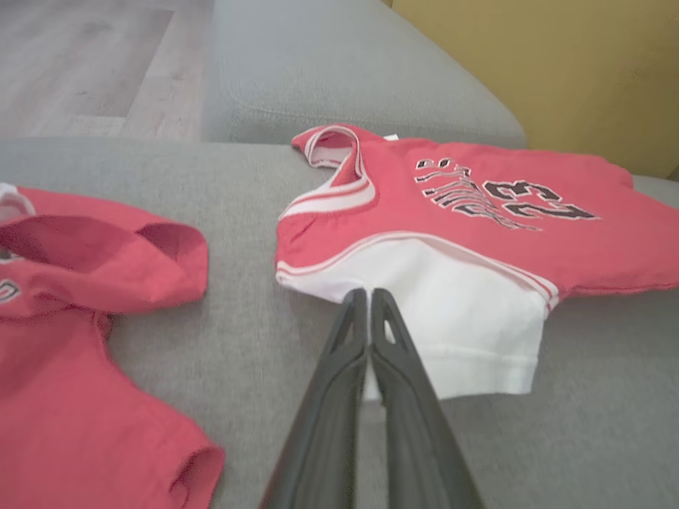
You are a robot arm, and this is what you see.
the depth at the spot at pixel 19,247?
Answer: The spot at pixel 19,247 sits about 6.7 inches away.
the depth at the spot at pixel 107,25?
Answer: The spot at pixel 107,25 sits about 60.8 inches away.
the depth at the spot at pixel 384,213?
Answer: The spot at pixel 384,213 sits about 9.5 inches away.
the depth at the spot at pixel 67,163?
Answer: The spot at pixel 67,163 sits about 11.3 inches away.
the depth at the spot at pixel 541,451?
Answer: The spot at pixel 541,451 sits about 6.4 inches away.
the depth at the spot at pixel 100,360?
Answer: The spot at pixel 100,360 sits about 6.3 inches away.
